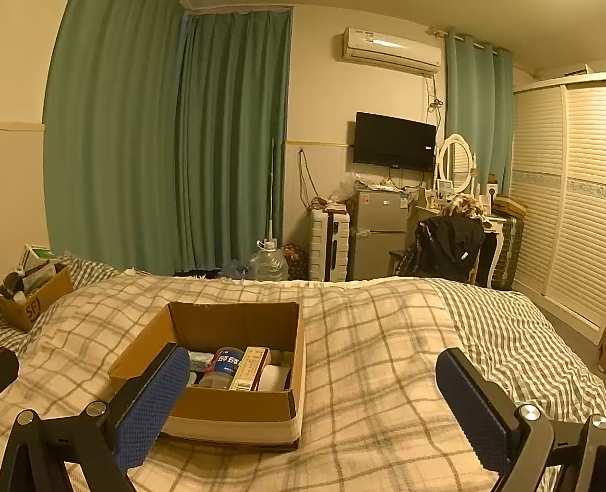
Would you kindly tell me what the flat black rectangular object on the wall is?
It is a flat-screen television.
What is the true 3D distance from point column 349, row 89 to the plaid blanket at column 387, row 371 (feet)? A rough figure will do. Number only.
8
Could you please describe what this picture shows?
A gripper's two jaws reach over a bed with a plaid cover, where an open cardboard box of assorted items sits, in a room with green curtains, a television and a fridge.
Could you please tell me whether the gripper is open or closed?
It is open.
